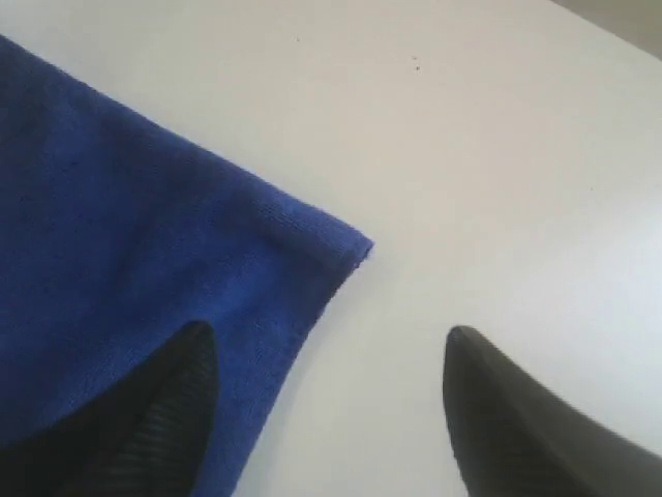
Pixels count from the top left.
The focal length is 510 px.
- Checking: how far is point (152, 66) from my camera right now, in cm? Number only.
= 23.8
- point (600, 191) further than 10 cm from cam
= Yep
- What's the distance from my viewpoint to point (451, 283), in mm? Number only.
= 226
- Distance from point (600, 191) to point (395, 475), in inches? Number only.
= 6.7
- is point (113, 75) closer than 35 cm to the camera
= Yep
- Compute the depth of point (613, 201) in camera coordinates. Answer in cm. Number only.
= 25.7
